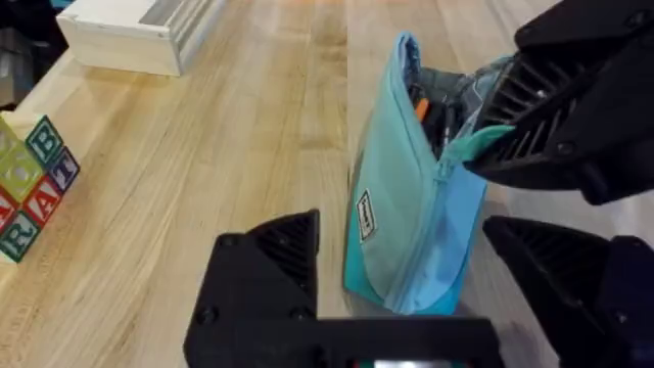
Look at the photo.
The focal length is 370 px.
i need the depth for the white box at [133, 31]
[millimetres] About 368 mm.
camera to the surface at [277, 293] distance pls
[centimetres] About 14.1 cm.
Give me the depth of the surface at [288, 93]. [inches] About 15.7 in.
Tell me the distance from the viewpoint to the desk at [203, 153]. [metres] About 0.336 m.
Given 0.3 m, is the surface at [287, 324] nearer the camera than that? Yes.
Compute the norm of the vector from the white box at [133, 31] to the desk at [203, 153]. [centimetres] About 15.1 cm.
